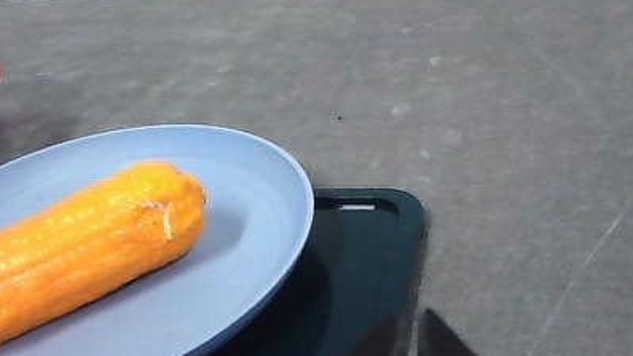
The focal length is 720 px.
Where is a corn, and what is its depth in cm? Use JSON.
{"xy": [27, 273], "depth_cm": 29.1}
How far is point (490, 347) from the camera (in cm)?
29.1
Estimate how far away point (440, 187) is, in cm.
39.4
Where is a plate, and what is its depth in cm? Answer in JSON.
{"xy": [123, 344], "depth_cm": 29.8}
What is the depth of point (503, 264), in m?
0.335
